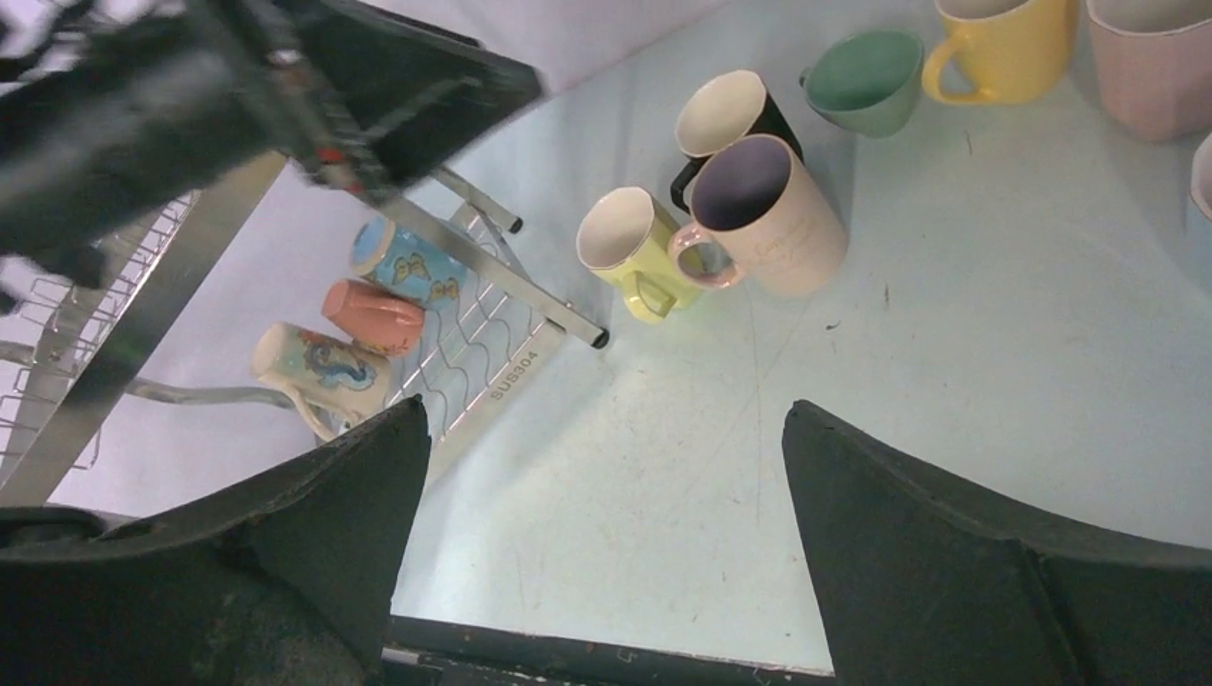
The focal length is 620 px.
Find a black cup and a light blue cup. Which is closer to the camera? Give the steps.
Black cup: pixel (729, 110), depth: about 52.4 cm
Light blue cup: pixel (398, 260), depth: about 70.0 cm
Depths: 52.4 < 70.0
Closer: black cup
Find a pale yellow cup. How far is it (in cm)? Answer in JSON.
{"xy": [1012, 36], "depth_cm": 40.7}
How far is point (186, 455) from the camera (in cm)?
82.2
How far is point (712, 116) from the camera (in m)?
0.530
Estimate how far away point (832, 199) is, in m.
0.543
